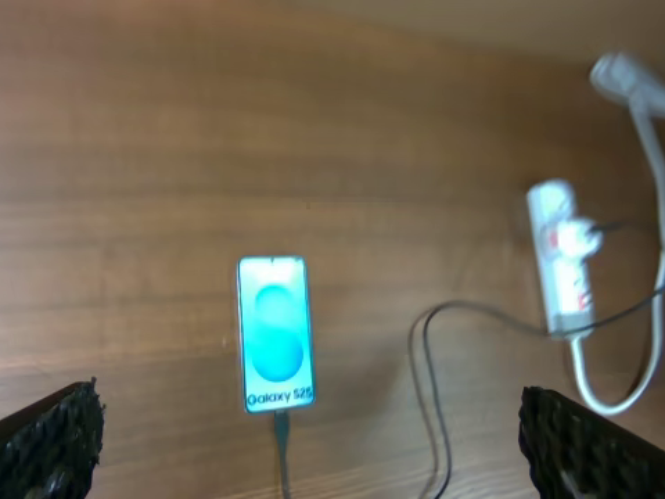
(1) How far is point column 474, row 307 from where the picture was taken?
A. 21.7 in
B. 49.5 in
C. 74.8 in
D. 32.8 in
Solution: A.
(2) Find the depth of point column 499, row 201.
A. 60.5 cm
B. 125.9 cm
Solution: A.
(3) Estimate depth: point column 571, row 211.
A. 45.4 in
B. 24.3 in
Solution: B.
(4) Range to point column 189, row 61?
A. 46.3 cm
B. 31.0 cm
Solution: A.
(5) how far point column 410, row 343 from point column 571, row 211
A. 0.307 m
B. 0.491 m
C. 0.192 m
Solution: A.
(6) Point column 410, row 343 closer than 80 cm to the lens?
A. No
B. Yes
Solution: B.
